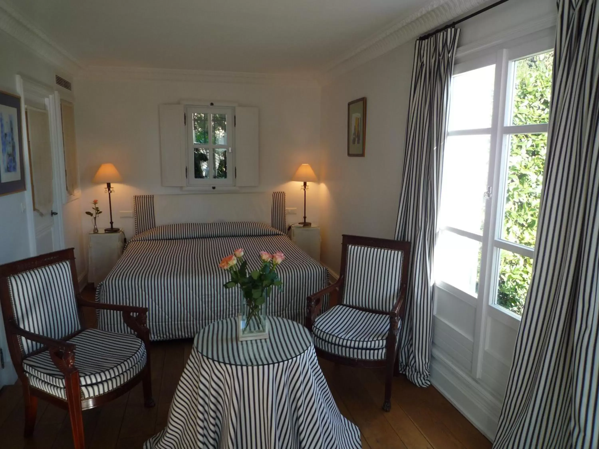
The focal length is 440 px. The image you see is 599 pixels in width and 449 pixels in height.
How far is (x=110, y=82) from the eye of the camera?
4777 millimetres

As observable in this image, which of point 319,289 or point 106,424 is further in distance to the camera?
point 319,289

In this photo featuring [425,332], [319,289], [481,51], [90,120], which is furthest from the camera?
[90,120]

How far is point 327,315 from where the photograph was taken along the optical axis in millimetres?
3018

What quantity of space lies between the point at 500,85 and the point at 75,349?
2.66 metres

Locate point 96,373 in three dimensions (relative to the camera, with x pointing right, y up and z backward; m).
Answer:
(-1.02, -0.74, -2.20)

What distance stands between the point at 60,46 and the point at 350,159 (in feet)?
9.14

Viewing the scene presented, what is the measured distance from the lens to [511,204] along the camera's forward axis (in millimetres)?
2361

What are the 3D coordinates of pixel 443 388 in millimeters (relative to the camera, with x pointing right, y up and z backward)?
(944, -1080, -2891)

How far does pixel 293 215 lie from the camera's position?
548 cm

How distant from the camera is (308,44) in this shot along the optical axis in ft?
12.1

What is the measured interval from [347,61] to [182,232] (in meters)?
2.42

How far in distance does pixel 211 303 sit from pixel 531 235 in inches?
90.9

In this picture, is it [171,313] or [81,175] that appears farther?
[81,175]

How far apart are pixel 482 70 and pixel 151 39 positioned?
2.53 m

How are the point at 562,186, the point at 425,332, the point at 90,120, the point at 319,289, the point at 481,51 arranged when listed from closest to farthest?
1. the point at 562,186
2. the point at 481,51
3. the point at 425,332
4. the point at 319,289
5. the point at 90,120

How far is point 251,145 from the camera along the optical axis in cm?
516

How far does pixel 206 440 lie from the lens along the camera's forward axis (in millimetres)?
2008

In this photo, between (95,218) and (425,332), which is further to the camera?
(95,218)

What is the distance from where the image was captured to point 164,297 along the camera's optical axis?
342 cm

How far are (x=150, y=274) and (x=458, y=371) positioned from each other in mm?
2340

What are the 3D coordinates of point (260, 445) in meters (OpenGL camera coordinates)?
(-0.18, -1.00, -1.99)

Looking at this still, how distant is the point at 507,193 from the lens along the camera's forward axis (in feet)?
7.82
